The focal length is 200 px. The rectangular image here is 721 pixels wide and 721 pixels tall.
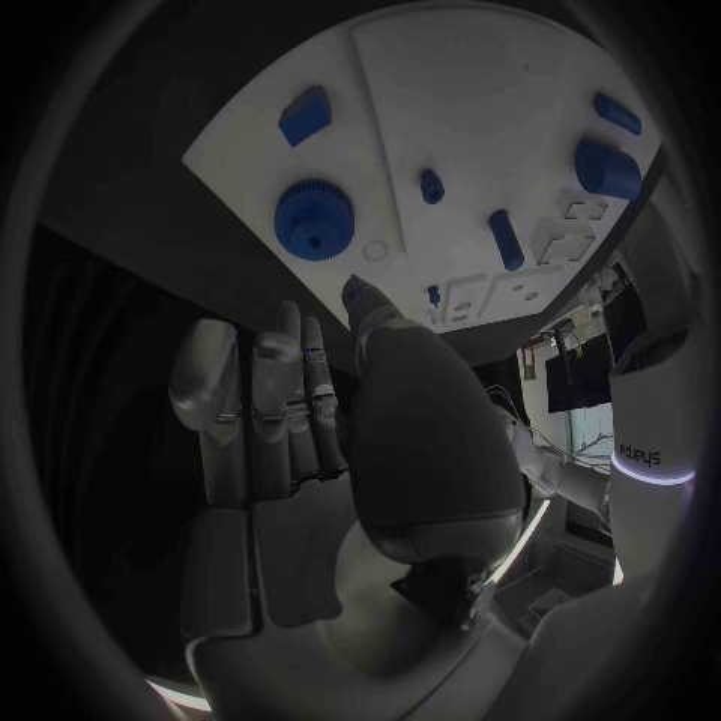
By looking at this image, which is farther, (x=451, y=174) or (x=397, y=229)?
(x=397, y=229)

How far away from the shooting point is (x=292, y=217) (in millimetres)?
124

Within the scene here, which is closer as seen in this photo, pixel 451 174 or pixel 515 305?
pixel 451 174

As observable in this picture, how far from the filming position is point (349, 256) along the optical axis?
0.184 meters

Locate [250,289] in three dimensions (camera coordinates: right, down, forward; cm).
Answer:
(-12.4, -6.5, 21.3)

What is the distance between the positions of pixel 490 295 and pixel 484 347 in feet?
1.046

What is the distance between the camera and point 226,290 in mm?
207

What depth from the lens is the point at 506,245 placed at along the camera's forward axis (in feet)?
0.375

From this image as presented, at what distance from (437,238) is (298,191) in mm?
112

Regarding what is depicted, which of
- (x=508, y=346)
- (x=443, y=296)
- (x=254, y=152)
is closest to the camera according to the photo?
(x=254, y=152)

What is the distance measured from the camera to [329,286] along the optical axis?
0.737 ft

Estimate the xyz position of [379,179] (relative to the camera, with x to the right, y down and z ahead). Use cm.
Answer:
(1.6, -9.7, 11.6)

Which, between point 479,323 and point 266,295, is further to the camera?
point 479,323

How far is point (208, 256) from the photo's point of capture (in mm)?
156

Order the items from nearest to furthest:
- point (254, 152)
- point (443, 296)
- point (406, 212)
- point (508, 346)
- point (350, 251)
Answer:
point (254, 152) → point (406, 212) → point (350, 251) → point (443, 296) → point (508, 346)

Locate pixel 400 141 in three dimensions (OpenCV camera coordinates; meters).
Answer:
(0.024, -0.093, 0.083)

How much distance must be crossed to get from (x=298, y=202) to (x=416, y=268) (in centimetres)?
13.6

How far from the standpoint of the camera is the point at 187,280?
174 mm

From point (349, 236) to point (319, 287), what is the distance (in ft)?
0.289

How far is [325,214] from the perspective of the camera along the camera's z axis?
0.400ft

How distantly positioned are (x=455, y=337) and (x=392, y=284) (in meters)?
0.254

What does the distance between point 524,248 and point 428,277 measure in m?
0.115

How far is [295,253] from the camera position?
0.147 m
